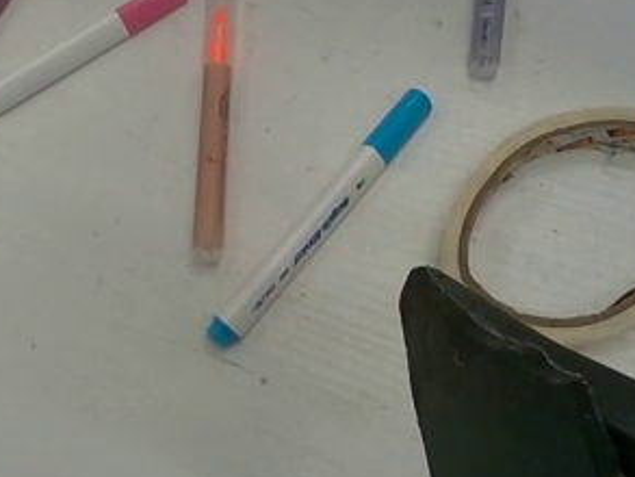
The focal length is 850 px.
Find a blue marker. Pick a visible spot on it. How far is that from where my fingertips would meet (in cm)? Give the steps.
Where the fingertips would meet: at (174, 285), depth ~ 14.9 cm
Blue marker: at (410, 113), depth ~ 32.2 cm
Ahead = object depth - fingertip depth = 32.2 - 14.9 = 17.3 cm
Right of the fingertips ~ 8.2 cm
Down from the fingertips ~ -4.6 cm
Total distance = sqrt(ahead**2 + right**2 + down**2) = sqrt(17.3**2 + 8.2**2 + (-4.6)**2) = 19.7 cm
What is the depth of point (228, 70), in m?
0.345
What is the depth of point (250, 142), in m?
0.340
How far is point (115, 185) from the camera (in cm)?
34.4
